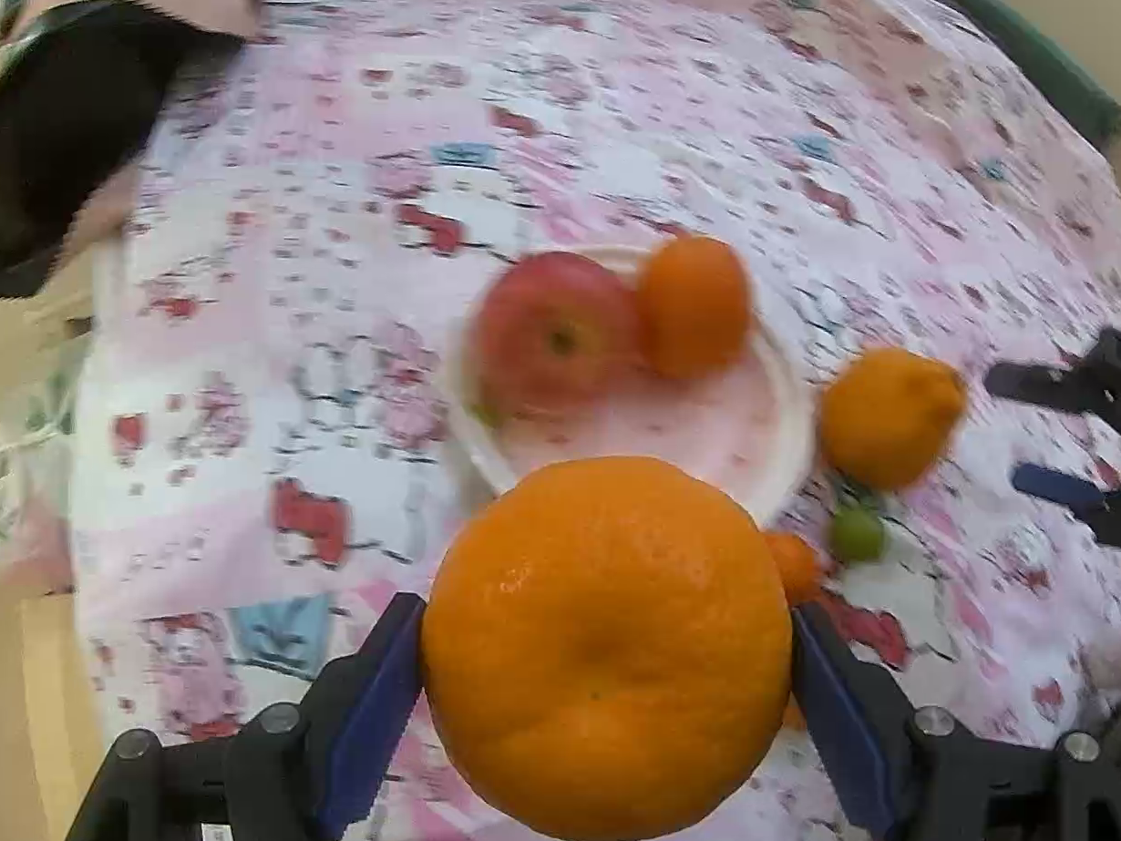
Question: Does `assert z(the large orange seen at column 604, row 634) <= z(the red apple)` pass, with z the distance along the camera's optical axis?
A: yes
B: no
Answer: A

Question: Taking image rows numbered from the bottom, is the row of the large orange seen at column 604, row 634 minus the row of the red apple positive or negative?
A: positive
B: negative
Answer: B

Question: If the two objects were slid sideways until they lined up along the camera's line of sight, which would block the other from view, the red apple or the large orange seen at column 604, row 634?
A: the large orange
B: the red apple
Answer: A

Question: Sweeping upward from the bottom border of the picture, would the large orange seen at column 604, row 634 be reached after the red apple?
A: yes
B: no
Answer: B

